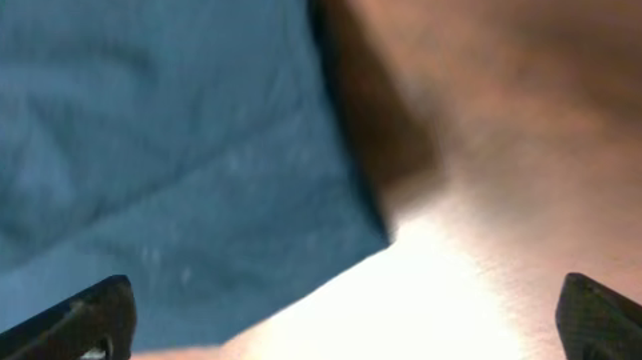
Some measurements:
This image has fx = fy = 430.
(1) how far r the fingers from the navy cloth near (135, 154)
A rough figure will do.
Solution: Around 17 centimeters
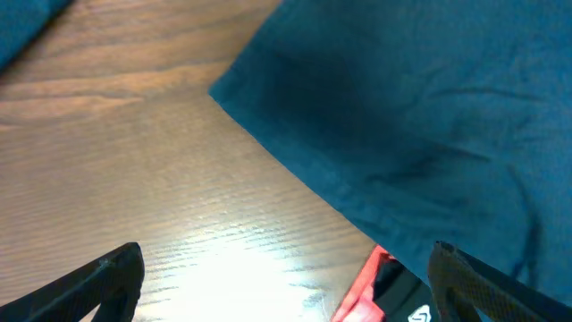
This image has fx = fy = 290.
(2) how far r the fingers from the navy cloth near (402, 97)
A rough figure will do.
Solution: Around 18 centimeters
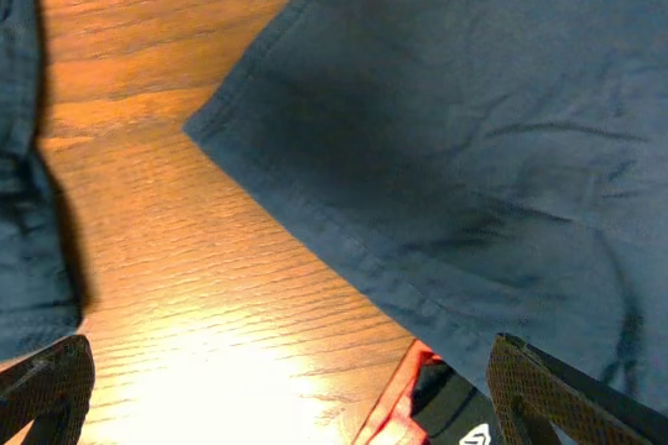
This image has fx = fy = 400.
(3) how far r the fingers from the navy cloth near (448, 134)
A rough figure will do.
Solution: Around 18 centimeters
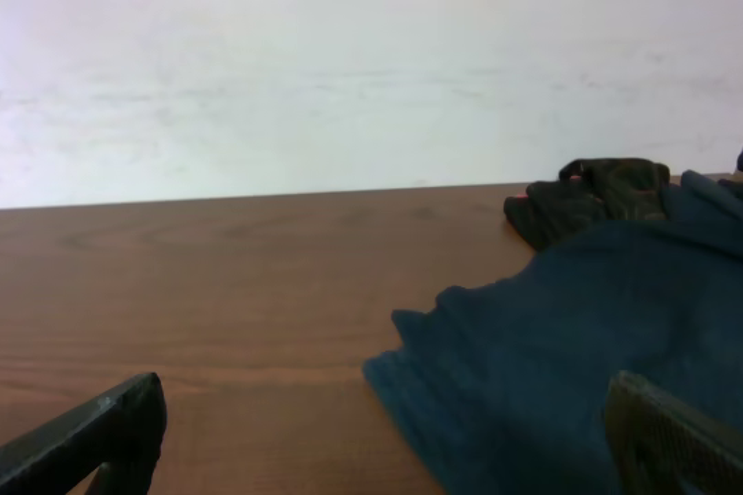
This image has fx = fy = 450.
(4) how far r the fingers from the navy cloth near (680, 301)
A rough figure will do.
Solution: Around 32 centimeters
